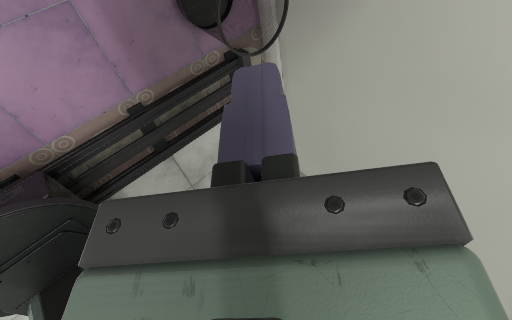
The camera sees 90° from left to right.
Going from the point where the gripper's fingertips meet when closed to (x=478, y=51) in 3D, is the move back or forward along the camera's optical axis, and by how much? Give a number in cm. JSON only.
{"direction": "forward", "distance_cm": 47.0}

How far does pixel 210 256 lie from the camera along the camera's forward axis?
6.2cm

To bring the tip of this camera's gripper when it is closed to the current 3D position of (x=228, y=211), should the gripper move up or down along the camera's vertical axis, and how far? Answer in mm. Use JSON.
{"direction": "down", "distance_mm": 45}

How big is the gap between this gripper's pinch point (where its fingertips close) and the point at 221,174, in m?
0.060

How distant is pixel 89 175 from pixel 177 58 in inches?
21.37

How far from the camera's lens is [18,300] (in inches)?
30.69

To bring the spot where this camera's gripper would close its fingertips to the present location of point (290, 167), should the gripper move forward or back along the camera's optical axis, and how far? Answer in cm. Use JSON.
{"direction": "back", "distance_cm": 5.1}

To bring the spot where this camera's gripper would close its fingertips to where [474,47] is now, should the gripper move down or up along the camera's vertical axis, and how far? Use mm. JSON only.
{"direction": "up", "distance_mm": 229}

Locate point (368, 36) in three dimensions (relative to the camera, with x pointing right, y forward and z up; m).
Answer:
(0.341, 0.785, 0.375)

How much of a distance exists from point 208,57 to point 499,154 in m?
1.000

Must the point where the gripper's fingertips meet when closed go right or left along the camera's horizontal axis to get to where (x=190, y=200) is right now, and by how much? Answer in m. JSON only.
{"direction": "left", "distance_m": 0.022}

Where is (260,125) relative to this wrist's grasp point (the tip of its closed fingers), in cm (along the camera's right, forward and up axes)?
(-0.2, -3.6, -1.9)

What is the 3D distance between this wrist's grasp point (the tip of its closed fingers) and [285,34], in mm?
1056

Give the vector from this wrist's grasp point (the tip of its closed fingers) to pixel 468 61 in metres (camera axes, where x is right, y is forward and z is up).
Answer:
(0.509, 0.497, 0.207)

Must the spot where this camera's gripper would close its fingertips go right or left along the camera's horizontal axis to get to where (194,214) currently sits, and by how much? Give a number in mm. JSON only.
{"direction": "left", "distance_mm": 20}

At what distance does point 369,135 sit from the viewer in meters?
1.034

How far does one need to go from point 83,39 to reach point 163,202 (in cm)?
90.4

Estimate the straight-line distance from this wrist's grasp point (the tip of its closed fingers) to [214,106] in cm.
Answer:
111.1

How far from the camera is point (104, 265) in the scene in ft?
0.224

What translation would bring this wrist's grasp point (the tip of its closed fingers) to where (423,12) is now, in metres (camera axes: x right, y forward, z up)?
(0.408, 0.508, 0.331)
